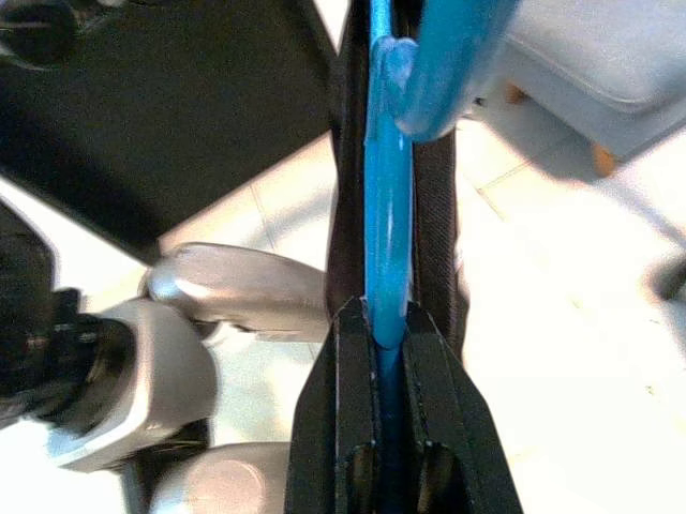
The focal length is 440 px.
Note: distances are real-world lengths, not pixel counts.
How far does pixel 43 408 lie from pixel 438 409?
0.30 m

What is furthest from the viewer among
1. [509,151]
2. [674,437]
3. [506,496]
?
[509,151]

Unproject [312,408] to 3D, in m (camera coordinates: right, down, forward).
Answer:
(-0.005, 0.027, 0.071)

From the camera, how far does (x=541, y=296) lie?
88.8 centimetres

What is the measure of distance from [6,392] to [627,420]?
858mm

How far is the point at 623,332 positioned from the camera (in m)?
0.80

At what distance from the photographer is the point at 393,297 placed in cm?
7.9

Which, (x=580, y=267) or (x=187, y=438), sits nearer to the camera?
(x=187, y=438)

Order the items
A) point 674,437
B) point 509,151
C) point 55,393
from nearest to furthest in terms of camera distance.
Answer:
point 55,393
point 674,437
point 509,151

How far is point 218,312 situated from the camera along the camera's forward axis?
15.92 inches

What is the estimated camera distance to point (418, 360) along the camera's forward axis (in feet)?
0.25

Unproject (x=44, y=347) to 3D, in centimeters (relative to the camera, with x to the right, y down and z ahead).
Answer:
(-17.3, 5.7, 24.8)

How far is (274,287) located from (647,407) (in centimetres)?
69.8

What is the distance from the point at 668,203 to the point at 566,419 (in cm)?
50.0

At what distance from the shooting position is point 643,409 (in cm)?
72.4

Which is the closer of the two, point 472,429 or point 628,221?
point 472,429

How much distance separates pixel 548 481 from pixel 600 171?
671 mm

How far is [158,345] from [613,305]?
0.84 metres

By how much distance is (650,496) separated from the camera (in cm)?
66.2

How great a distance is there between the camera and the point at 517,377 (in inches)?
32.52

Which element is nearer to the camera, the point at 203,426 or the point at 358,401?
the point at 358,401

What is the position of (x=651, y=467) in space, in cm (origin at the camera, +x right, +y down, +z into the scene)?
(49.5, 34.9, 68.0)

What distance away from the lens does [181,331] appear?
36.0 cm
